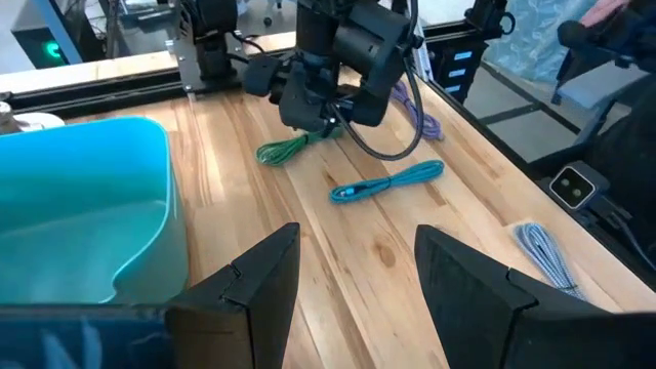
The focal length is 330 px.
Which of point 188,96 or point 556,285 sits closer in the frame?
point 556,285

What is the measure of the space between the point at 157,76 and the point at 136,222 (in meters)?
0.317

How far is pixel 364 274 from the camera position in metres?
0.364

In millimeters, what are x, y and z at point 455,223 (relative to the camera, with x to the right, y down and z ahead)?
(156, 45, 413)

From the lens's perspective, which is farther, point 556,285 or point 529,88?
point 529,88

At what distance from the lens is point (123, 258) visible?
36.4 cm

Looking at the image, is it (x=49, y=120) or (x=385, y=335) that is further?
(x=49, y=120)

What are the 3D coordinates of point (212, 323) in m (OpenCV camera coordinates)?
(-0.015, 0.018, 0.043)

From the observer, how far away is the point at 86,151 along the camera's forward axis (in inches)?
13.71

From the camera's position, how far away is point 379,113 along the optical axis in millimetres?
424

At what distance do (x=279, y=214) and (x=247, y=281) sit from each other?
35.2 cm

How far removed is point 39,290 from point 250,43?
1.619 feet

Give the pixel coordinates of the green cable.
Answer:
[282, 151]

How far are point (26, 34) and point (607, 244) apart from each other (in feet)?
7.180

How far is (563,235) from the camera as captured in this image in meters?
0.405

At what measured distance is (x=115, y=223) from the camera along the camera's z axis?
39.1 centimetres

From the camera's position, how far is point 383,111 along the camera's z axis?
0.425 meters

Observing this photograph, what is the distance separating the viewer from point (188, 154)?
1.596ft
